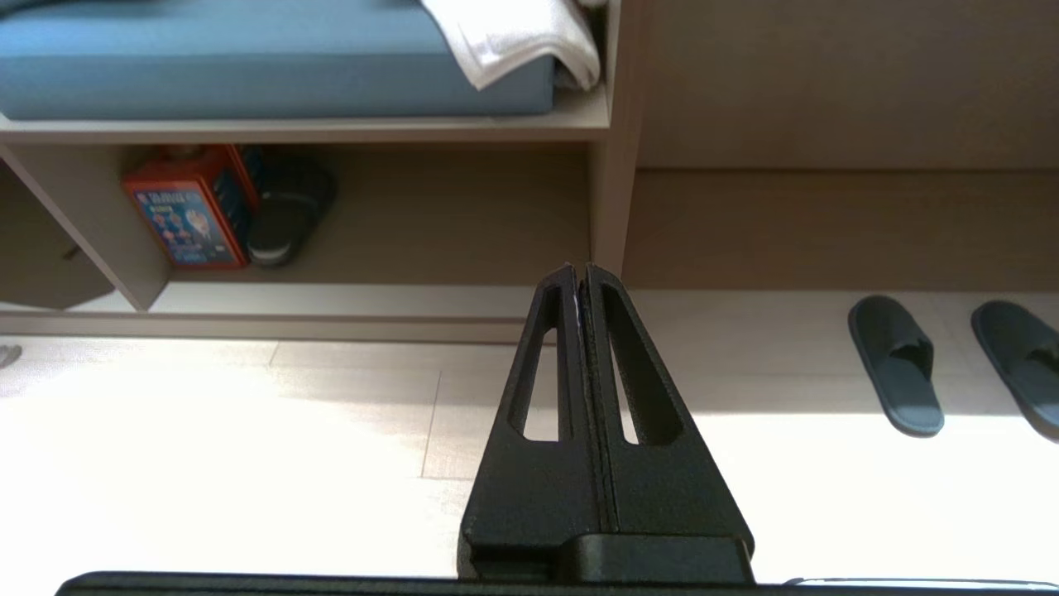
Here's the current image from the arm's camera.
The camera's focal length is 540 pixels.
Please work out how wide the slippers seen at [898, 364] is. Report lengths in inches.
Best guess: 4.1 inches.
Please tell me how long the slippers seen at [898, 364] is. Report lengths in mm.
Maybe 267 millimeters.
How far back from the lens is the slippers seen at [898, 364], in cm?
It's 89.0 centimeters away.
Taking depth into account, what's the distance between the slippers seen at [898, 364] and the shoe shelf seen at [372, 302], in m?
I get 0.893 meters.
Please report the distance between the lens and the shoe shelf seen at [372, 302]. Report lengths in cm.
Depth: 94.6 centimeters.
